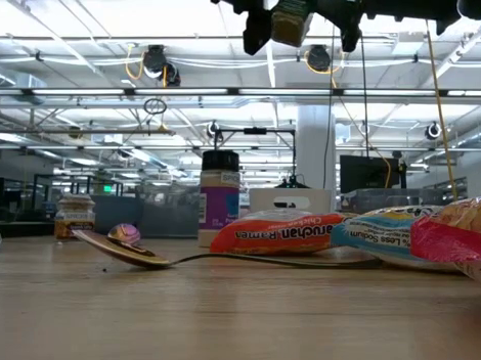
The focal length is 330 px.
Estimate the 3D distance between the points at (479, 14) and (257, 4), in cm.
31.4
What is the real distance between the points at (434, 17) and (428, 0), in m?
0.035
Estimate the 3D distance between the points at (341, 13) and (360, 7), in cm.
2.8
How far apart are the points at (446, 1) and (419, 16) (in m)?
0.038
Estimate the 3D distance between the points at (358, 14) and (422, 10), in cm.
8.7
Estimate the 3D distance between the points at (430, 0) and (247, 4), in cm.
25.3
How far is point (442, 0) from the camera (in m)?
0.460
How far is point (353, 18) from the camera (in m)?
0.509
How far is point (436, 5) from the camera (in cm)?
46.3
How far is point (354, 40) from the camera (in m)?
0.514
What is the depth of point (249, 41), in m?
0.499
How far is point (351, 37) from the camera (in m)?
0.509
